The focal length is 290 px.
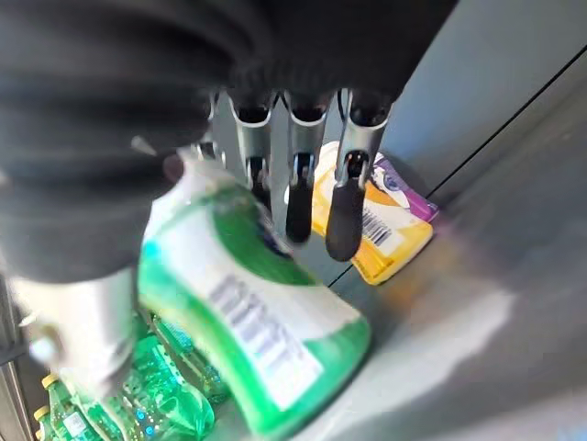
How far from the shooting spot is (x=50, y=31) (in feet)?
0.117

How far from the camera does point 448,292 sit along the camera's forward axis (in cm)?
7.7

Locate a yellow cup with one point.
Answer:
[376, 239]

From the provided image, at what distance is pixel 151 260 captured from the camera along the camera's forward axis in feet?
0.295

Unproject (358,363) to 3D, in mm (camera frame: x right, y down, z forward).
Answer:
(22, 36, 82)

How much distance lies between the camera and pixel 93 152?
0.047 meters

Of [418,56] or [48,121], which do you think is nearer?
[48,121]

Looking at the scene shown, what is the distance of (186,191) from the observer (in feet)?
0.301

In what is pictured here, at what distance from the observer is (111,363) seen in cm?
7.8

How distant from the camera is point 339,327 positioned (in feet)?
0.278

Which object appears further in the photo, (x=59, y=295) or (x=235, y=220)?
(x=235, y=220)

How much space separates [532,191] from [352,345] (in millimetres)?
74

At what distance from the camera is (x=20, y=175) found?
0.151 ft

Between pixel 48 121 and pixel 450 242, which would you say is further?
pixel 450 242

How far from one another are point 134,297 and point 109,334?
0.011 meters

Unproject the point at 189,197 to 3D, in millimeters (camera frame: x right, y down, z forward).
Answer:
(-29, -12, 92)
